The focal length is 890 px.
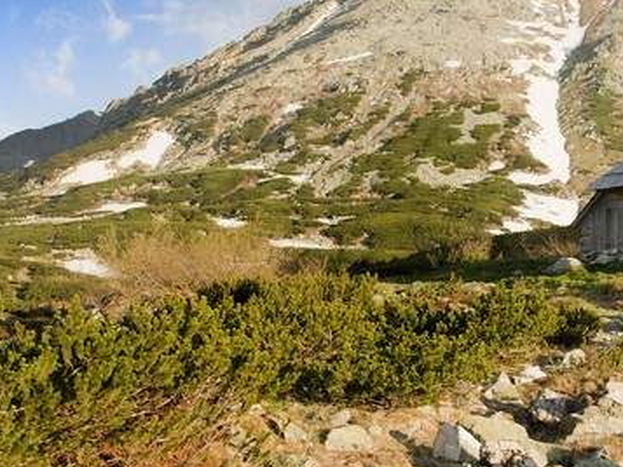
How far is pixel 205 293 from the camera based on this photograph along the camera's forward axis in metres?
16.3

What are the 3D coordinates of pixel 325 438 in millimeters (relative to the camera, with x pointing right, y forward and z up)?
(175, 10620, -2440)

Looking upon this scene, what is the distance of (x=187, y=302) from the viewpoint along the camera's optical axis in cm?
1148

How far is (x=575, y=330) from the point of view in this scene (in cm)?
1461

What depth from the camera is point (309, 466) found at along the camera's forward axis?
9.99 metres

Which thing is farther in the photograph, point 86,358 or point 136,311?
point 136,311

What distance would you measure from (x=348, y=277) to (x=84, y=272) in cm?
3291

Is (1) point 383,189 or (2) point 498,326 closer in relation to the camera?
(2) point 498,326

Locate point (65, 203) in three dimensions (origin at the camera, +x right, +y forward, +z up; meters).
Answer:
(-20.66, 79.75, 2.53)

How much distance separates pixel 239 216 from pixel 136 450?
55.6m

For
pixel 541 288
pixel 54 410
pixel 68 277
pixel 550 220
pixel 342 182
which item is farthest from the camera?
pixel 342 182

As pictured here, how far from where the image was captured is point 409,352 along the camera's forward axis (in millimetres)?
11736

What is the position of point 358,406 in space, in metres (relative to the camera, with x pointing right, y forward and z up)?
(0.62, 11.60, -2.27)

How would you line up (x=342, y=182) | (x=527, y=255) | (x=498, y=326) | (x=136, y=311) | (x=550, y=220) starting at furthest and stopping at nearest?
1. (x=342, y=182)
2. (x=550, y=220)
3. (x=527, y=255)
4. (x=498, y=326)
5. (x=136, y=311)

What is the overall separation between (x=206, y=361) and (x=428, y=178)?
220ft

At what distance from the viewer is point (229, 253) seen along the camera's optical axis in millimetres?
23275

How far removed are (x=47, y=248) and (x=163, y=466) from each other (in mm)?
48298

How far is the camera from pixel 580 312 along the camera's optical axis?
48.2 ft

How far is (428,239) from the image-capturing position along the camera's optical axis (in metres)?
52.0

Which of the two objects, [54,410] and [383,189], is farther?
[383,189]

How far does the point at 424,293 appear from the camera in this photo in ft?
60.9

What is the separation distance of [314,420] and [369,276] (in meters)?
5.49

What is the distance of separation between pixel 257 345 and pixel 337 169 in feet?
231
